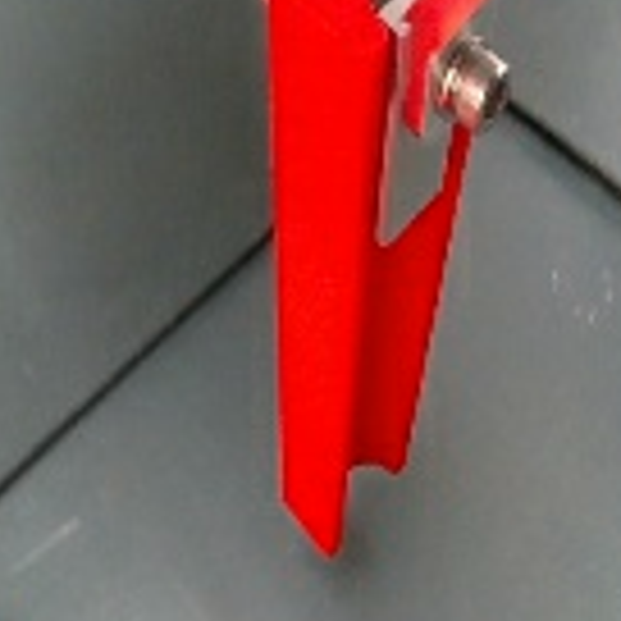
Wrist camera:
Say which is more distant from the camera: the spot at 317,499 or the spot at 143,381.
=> The spot at 143,381.
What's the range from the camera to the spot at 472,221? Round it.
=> 36 centimetres.
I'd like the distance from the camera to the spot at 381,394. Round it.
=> 22 centimetres.
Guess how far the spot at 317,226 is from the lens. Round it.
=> 16 centimetres.
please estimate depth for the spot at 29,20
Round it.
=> 29 centimetres.
